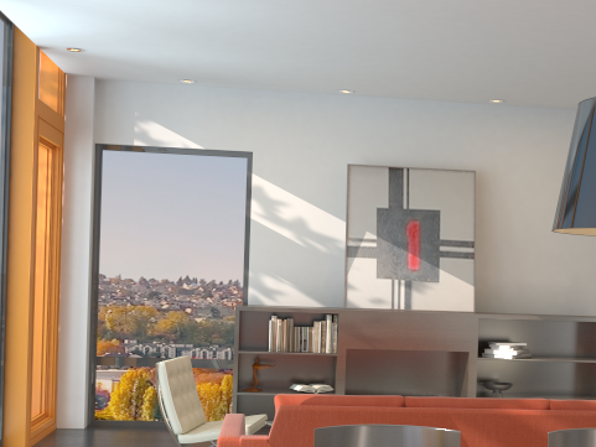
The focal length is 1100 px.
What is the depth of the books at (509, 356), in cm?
1009.8
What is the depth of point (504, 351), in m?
10.08
